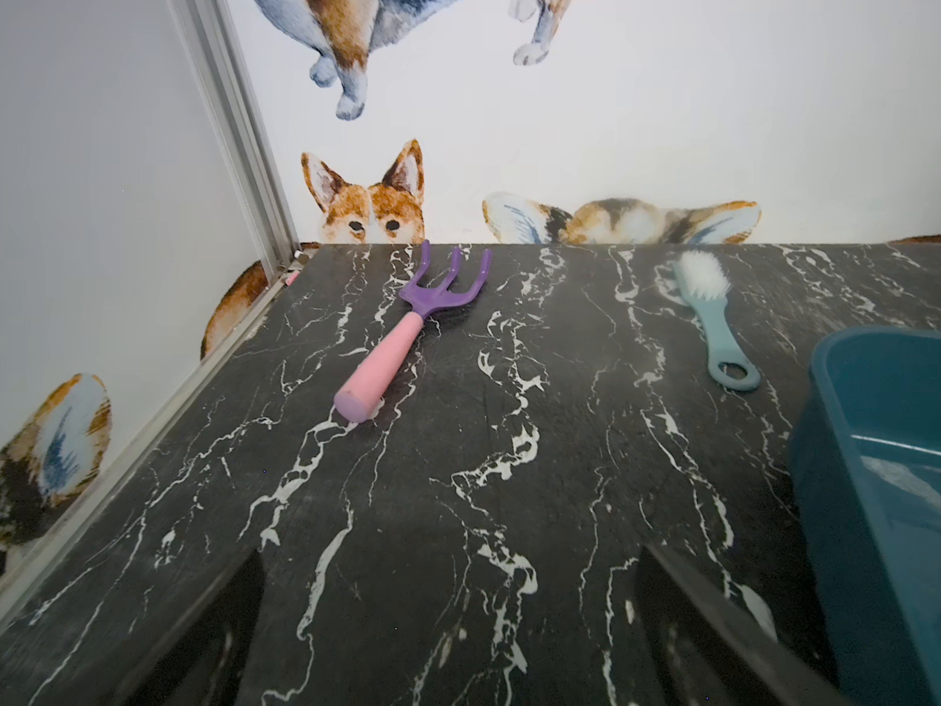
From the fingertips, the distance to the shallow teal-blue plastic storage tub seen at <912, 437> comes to 268 millimeters.
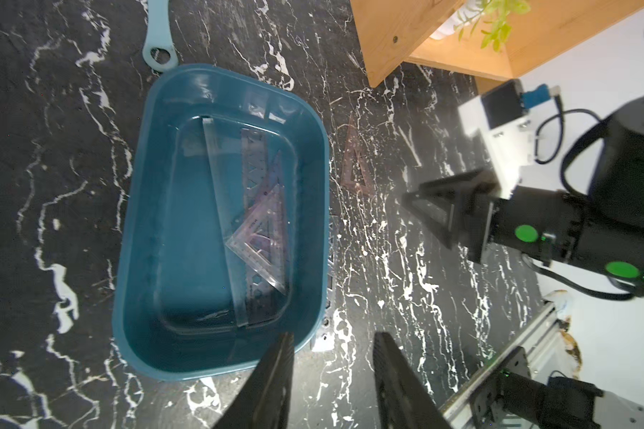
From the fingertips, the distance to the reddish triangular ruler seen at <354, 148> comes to 310 millimeters.
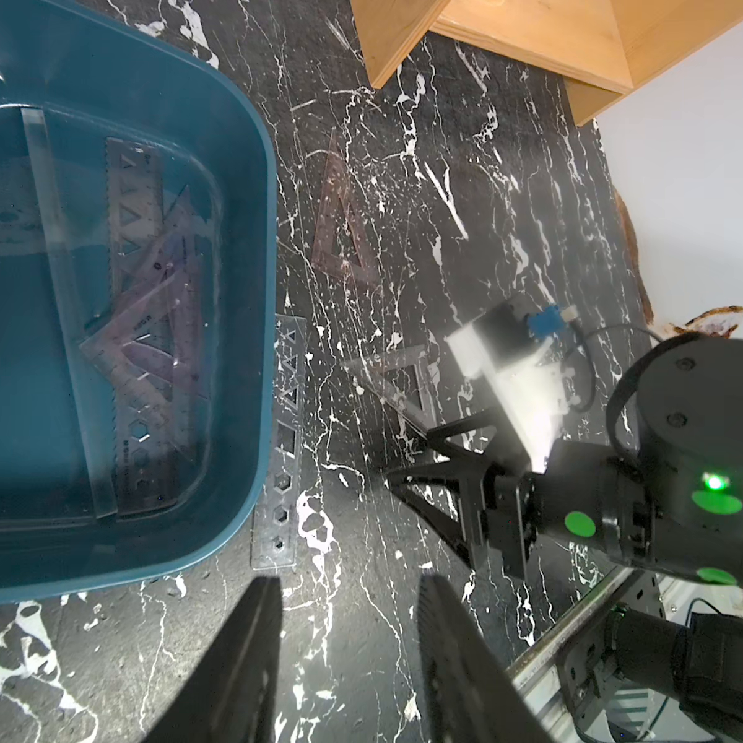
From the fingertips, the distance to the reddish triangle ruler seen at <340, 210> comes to 298 millimeters.
